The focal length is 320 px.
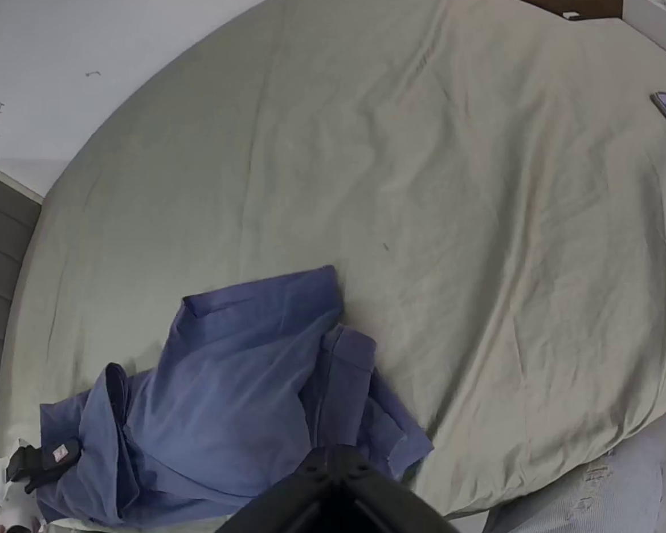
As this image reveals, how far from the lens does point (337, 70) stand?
38.3 cm

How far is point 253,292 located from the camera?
0.863 ft

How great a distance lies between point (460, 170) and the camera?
246 millimetres

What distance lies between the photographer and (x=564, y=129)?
0.226 m

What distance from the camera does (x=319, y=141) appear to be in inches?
12.81

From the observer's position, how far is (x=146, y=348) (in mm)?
300

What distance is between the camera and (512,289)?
0.191 m

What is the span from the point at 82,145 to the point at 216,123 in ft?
3.150

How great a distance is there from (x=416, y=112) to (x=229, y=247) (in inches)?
8.89

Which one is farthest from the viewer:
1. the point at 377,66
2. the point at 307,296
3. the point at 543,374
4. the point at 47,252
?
the point at 47,252

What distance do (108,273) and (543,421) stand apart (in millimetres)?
524

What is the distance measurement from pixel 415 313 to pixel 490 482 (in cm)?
11.9

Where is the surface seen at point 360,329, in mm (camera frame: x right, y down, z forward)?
(19, 43, 220)

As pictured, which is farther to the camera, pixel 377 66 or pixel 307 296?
pixel 377 66

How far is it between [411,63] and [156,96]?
673mm

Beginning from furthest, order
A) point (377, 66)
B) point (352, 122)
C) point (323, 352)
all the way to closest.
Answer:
point (377, 66)
point (352, 122)
point (323, 352)

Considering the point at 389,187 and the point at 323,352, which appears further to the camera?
the point at 389,187

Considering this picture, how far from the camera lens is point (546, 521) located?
124 mm

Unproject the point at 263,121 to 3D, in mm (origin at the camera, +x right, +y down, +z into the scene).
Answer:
(-87, -189, 388)

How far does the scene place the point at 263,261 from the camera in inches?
11.06

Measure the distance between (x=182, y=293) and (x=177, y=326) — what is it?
0.056m

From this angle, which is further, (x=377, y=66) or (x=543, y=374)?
(x=377, y=66)

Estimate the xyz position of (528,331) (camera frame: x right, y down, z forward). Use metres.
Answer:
(0.123, 0.037, 0.176)
